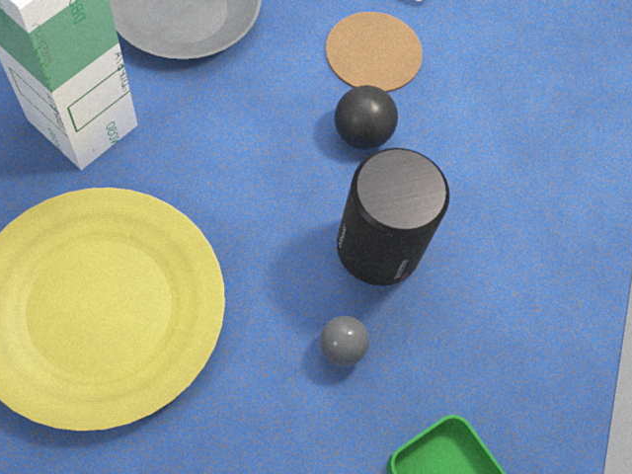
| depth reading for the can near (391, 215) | 23 inches |
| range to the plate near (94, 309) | 25 inches |
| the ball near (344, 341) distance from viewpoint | 24 inches |
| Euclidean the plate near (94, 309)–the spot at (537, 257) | 15 inches |
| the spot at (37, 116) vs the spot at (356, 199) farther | The spot at (37, 116) |
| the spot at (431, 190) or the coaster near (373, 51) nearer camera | The spot at (431, 190) |
